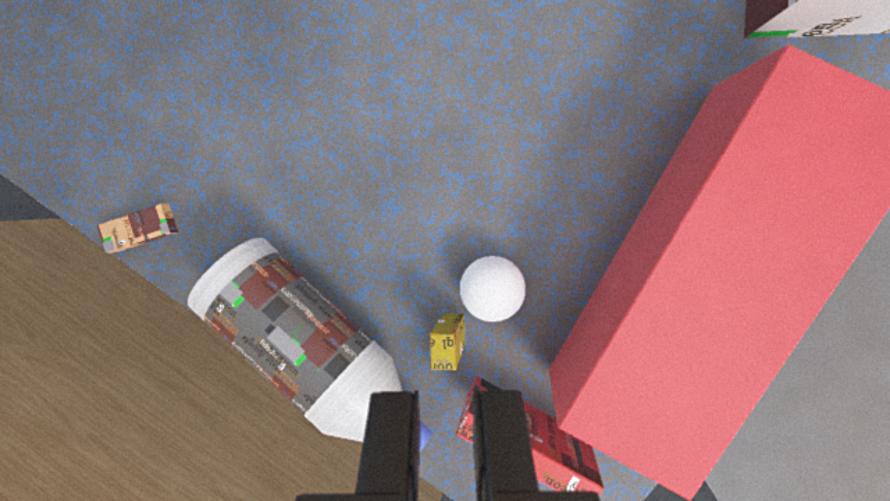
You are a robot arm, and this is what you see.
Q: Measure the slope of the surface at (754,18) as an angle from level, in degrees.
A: 90
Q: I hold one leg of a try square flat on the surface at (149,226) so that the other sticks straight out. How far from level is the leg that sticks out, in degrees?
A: 90
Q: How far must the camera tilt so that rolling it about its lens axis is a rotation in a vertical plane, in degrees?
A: 79
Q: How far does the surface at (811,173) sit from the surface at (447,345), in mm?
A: 205
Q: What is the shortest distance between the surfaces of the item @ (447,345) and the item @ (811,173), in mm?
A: 61
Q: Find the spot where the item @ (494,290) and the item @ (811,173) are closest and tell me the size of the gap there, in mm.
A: 41
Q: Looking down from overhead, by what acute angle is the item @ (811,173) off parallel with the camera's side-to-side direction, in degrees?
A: 63
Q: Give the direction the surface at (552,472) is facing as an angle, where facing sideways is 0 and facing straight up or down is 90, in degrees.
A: 90
